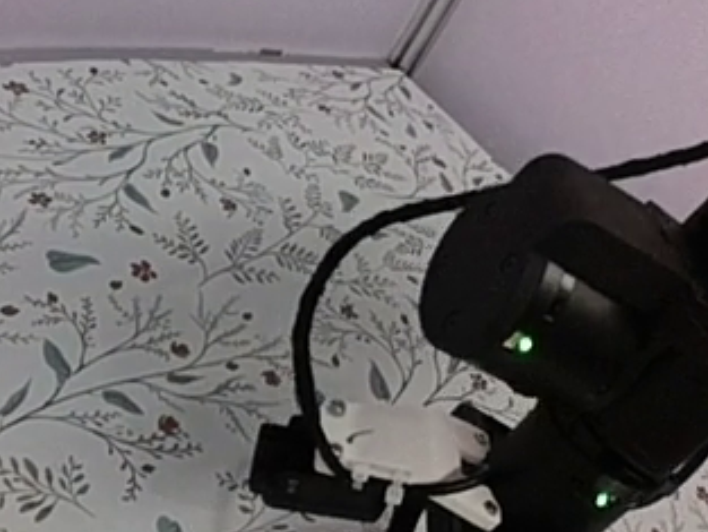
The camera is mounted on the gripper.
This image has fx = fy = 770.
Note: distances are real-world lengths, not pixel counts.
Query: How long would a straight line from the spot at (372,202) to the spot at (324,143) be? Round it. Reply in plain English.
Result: The actual distance between the spot at (372,202) and the spot at (324,143) is close to 8cm.
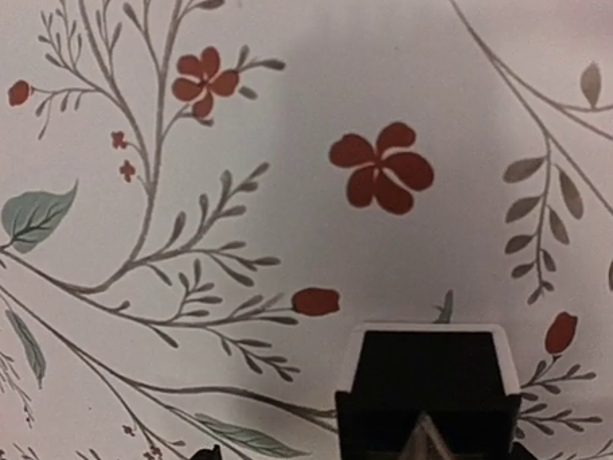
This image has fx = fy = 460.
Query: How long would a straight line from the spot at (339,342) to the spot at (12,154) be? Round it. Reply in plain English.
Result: The actual distance between the spot at (339,342) and the spot at (12,154) is close to 9cm.
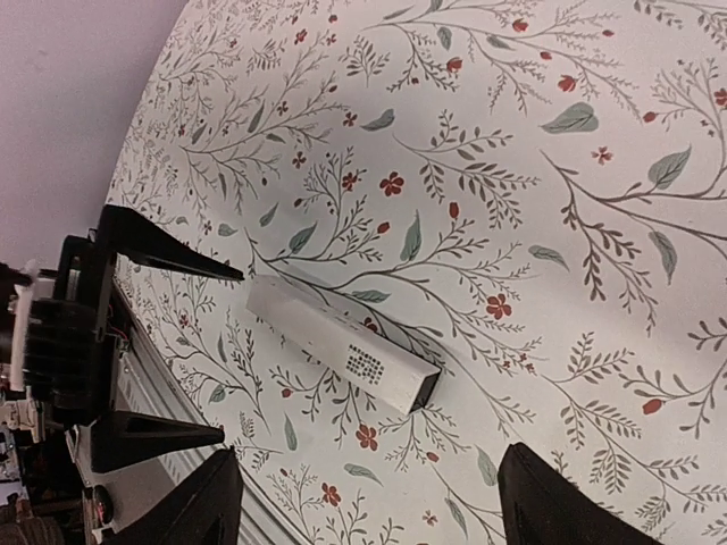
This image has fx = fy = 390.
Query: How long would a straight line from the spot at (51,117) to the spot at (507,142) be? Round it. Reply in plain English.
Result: The actual distance between the spot at (51,117) and the spot at (507,142) is close to 70cm.
